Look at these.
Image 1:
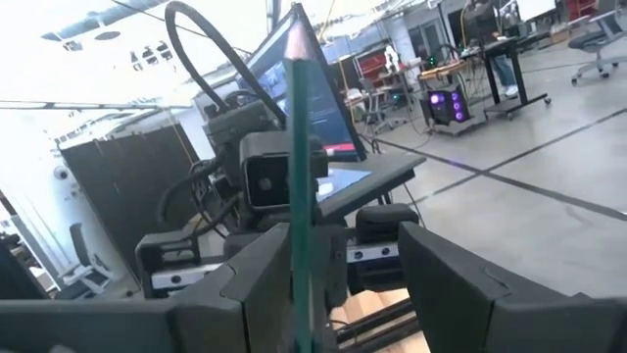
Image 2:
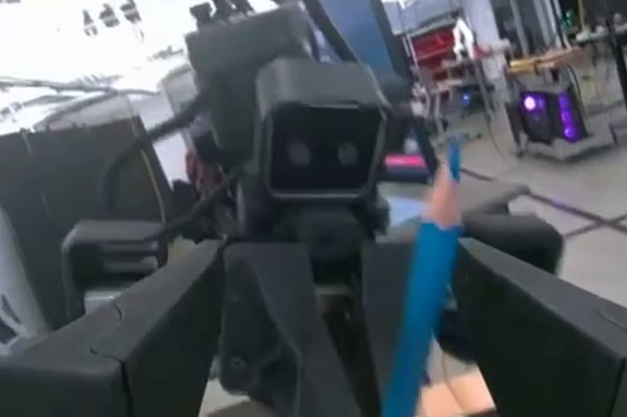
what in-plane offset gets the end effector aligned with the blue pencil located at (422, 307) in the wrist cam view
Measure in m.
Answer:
0.016 m to the right / 0.005 m down.
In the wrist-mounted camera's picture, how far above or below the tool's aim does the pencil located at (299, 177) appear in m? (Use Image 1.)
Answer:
0.018 m up.
